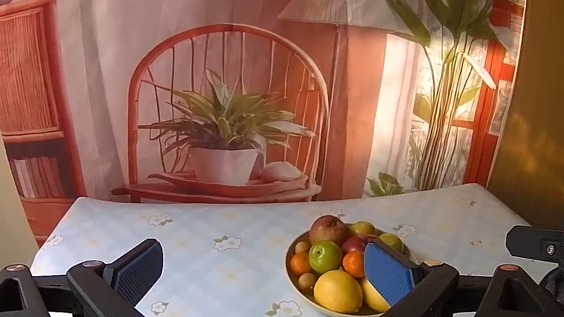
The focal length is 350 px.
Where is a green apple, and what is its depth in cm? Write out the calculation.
Pixel: (325, 257)
Endpoints: (308, 261), (341, 250)
Span in pixels = sqrt((341 - 308)**2 + (261 - 250)**2) = 35 px
Real span ~ 4.5 cm
Distance from the camera = focal length * real span / span in pixels = 350 * 4.5 / 35 = 45.0 cm
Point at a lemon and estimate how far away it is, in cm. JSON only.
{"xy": [337, 290], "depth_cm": 39.1}
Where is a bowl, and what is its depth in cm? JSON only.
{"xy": [298, 283], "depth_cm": 43.7}
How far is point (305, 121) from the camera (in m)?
0.706
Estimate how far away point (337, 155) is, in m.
0.757
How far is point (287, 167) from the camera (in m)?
0.745
